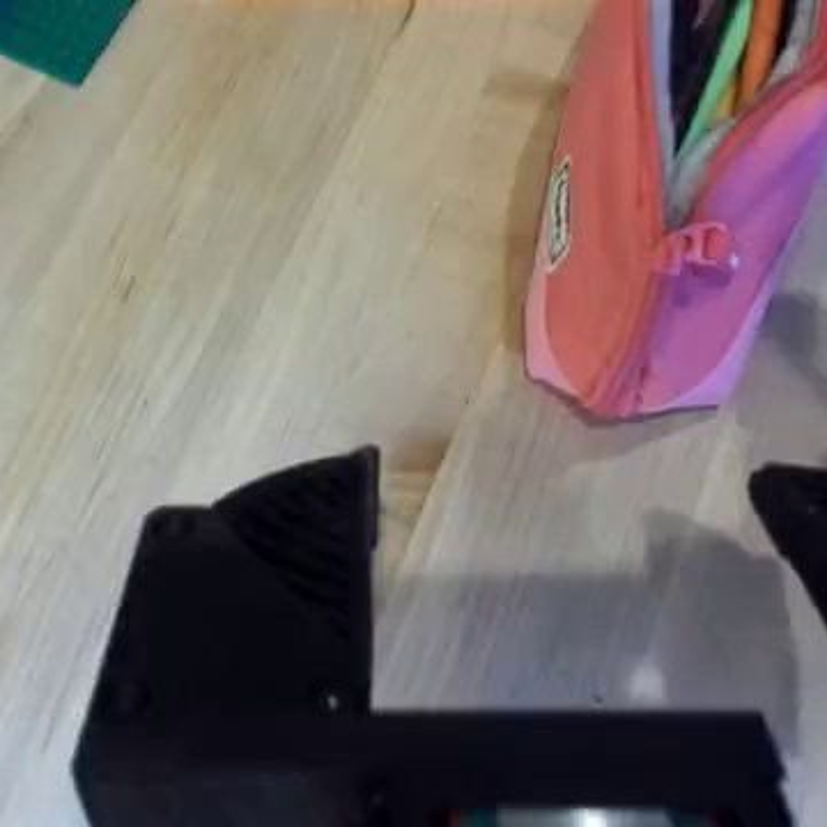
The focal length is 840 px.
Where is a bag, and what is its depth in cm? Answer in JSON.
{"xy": [665, 233], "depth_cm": 24.6}
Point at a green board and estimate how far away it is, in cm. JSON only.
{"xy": [51, 35], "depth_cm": 37.5}
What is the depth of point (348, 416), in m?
0.32
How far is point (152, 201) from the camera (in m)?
0.35
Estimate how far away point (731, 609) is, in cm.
29.6
